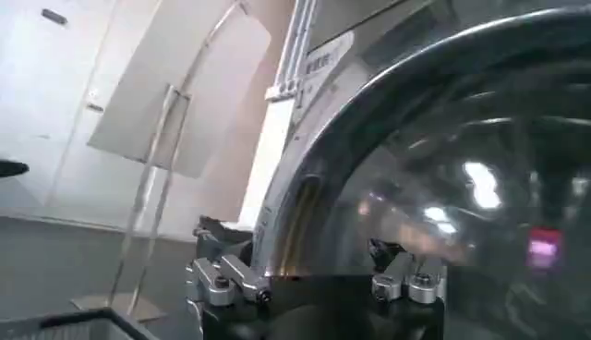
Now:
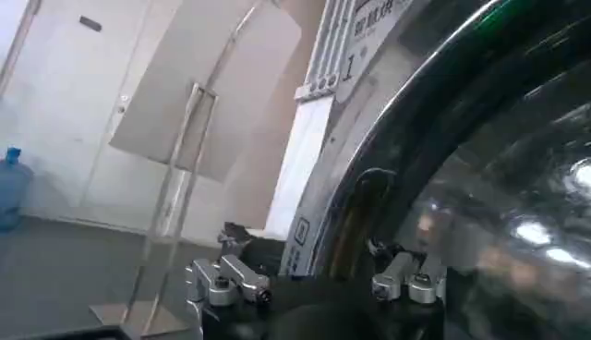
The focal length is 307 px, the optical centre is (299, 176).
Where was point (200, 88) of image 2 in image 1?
[176, 90]
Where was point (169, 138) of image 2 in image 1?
[146, 137]
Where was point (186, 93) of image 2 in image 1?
[162, 94]
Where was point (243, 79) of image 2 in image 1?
[216, 82]
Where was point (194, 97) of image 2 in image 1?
[170, 99]
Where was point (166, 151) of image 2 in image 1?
[143, 151]
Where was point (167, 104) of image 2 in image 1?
[144, 106]
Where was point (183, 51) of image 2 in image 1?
[159, 55]
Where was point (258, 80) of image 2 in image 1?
[230, 83]
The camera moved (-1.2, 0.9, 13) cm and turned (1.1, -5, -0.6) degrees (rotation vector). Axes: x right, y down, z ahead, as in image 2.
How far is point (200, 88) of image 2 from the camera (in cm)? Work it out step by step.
Match in image 1: (176, 90)
Lens distortion: small
With the camera's turn undone = (176, 90) rotated by (-1.1, 5, 0.6) degrees = (207, 98)
Shift in y = 98 − 88 = 10 px
Pixels from centre = 98 − 176 = -78 px
Depth = (focal length × move down − pixels from centre × move ahead) ÷ shift = (307 × 0.9 − (-78) × 13) ÷ 10 = (276.3 − (-1014)) ÷ 10 = 1290.3 ÷ 10 = 129.0 cm
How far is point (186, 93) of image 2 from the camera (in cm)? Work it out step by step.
Match in image 1: (162, 94)
Lens distortion: small
With the camera's turn undone = (162, 94) rotated by (-1.1, 5, 0.6) degrees = (194, 102)
Shift in y = 102 − 93 = 9 px, too small to triangulate
Depth ≈ 128.3 cm
